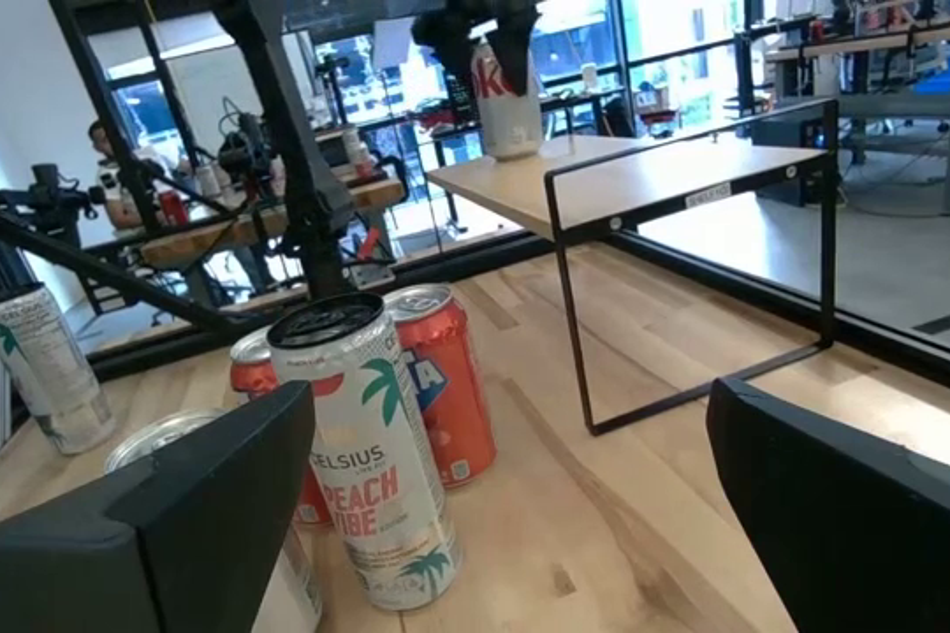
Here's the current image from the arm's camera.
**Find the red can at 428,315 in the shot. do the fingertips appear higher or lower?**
lower

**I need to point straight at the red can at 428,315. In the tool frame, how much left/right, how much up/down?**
left 33 mm and down 59 mm

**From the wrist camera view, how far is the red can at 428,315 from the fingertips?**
223 mm

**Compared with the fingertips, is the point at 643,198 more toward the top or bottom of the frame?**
top

